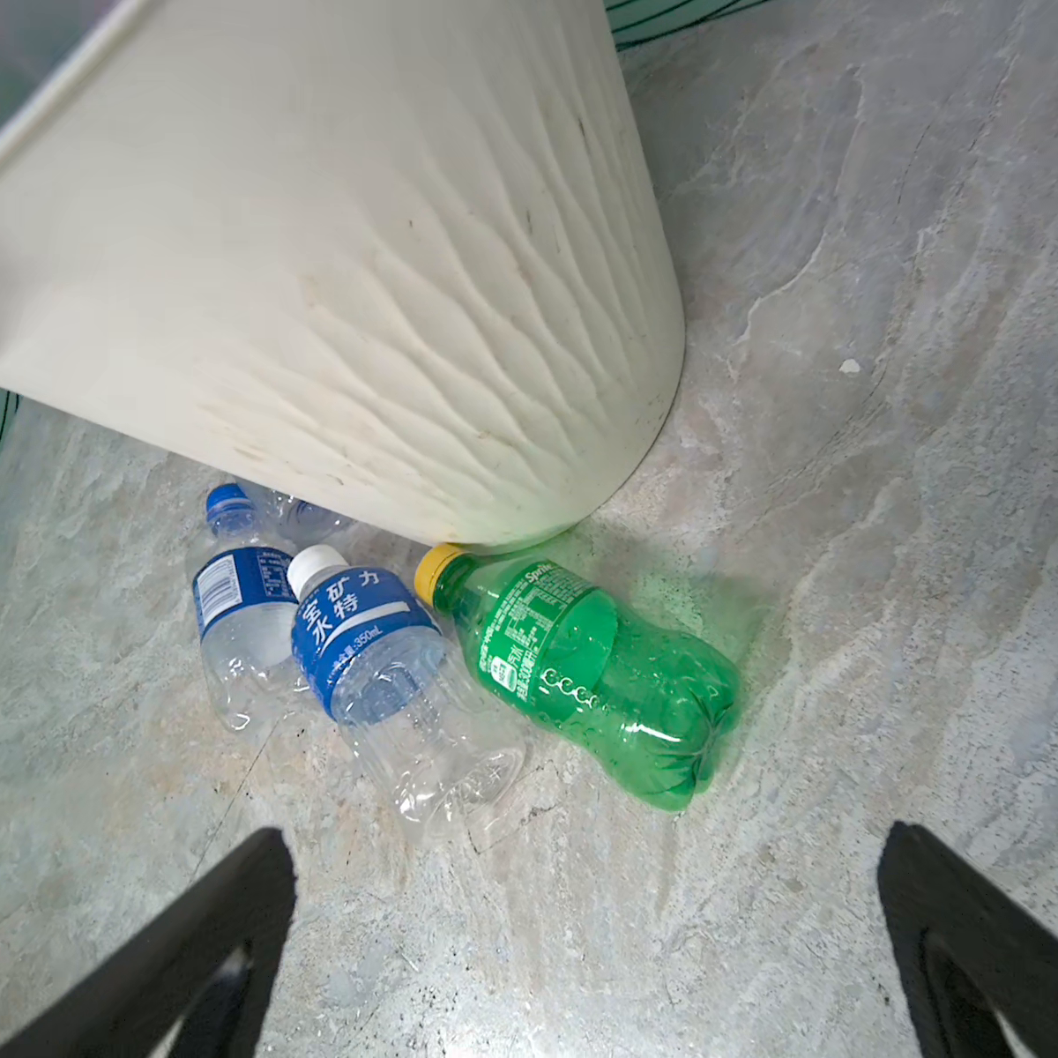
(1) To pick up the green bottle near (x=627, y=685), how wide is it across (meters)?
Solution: 0.056
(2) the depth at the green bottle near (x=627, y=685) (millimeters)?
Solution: 223
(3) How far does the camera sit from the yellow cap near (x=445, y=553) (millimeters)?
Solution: 294
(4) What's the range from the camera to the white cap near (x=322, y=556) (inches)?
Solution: 12.9
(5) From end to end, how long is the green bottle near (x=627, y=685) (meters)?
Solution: 0.158
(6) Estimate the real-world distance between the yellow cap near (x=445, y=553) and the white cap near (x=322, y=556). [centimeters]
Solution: 8.3
